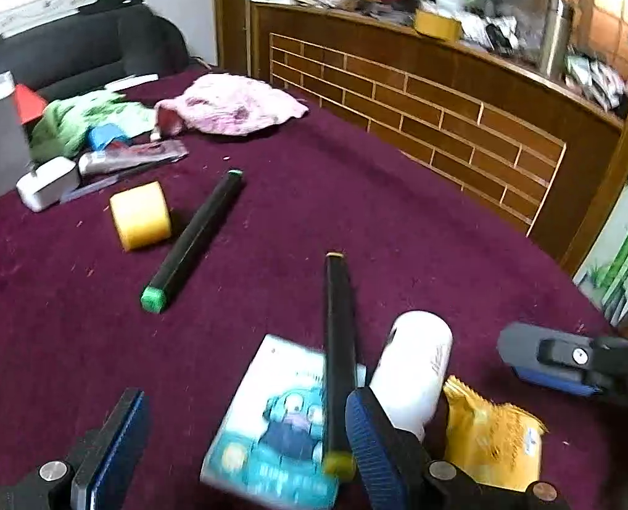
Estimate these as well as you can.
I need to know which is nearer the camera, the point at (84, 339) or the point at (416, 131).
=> the point at (84, 339)
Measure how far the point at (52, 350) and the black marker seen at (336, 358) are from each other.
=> roughly 6 inches
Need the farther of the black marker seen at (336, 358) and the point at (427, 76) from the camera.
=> the point at (427, 76)
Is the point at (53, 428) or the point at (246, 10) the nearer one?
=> the point at (53, 428)
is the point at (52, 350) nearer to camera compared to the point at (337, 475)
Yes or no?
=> no
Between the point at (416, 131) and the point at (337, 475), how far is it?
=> roughly 34 inches
